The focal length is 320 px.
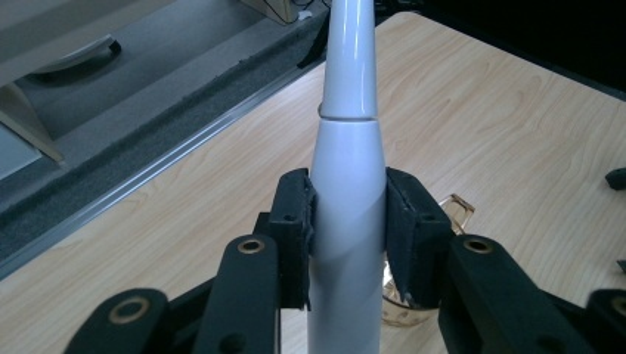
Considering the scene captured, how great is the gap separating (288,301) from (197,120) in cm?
132.2

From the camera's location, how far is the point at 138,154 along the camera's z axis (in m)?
1.218

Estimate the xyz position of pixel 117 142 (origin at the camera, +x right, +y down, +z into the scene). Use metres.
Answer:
(-0.772, -0.138, 1.254)

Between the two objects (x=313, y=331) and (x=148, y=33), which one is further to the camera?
(x=148, y=33)

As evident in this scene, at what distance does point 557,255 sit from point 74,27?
4.503 ft

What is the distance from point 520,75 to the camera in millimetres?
436

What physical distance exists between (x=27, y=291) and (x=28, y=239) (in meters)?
0.984

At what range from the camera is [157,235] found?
0.352 meters

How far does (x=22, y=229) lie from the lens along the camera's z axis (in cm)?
108.2

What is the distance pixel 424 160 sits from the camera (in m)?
0.374

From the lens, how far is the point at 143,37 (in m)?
1.635

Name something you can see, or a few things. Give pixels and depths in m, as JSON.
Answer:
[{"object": "mug", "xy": [453, 205], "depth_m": 0.249}, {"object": "toothbrush", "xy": [347, 199], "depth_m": 0.089}]

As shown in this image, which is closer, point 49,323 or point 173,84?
point 49,323

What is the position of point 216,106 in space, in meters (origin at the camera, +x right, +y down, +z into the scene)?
(-0.401, -0.291, 1.322)

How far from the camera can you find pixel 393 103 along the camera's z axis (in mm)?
427

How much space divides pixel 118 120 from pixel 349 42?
4.898 feet

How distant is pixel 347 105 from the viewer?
8.7cm

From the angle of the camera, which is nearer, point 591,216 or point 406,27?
point 591,216
